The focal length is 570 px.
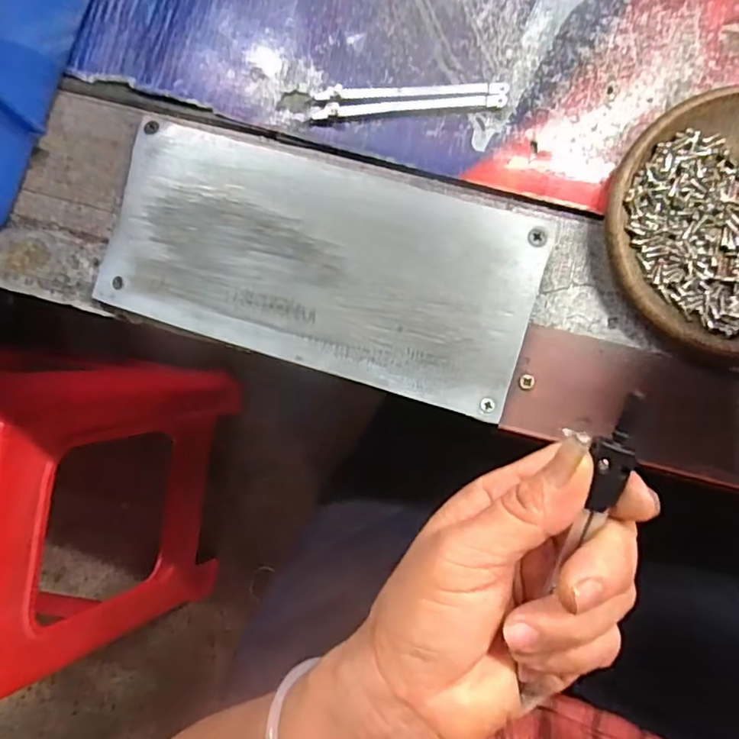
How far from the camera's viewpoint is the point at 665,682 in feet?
1.166

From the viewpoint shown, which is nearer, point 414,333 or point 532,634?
point 532,634

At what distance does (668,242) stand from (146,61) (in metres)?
0.264

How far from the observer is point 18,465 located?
0.472 metres

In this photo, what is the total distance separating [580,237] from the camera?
0.867 feet

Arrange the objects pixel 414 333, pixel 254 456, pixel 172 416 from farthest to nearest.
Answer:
pixel 254 456 → pixel 172 416 → pixel 414 333

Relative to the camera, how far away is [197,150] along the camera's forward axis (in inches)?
10.63

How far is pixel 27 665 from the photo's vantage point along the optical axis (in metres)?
0.507

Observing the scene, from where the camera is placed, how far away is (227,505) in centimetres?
91.7

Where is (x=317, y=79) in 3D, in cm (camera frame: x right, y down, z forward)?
(-2.5, -14.1, 27.6)

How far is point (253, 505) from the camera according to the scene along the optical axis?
0.882 meters

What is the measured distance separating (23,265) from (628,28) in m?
0.312

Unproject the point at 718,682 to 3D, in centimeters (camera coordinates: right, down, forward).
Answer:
(20.9, 18.7, 34.0)

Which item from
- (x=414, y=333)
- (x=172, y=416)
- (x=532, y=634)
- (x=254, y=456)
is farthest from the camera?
(x=254, y=456)

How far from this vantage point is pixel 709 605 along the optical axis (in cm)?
34.9

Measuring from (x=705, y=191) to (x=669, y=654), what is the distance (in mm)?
283

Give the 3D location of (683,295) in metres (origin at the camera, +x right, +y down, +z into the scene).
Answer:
(0.138, -0.032, 0.249)

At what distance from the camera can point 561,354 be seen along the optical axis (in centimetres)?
25.7

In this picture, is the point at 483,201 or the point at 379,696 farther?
the point at 483,201

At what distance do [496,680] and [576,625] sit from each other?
40 millimetres

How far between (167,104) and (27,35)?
0.061m

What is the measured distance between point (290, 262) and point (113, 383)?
0.419 m
